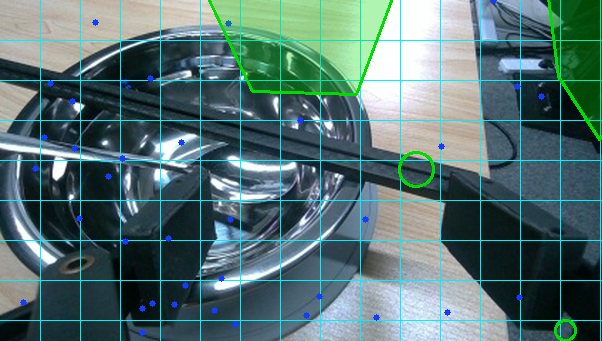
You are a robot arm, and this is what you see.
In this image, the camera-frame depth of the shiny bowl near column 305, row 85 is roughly 153 mm.
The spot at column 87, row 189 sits 126 mm from the camera.
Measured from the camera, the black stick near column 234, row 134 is 97 mm away.
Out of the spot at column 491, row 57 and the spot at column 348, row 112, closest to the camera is the spot at column 348, row 112.
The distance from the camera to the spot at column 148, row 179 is 142 mm.
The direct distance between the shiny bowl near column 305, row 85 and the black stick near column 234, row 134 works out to 68 mm.
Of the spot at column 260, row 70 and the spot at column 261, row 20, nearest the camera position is the spot at column 260, row 70.
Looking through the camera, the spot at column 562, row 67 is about 1257 mm away.
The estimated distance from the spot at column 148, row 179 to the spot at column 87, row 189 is 24 mm.
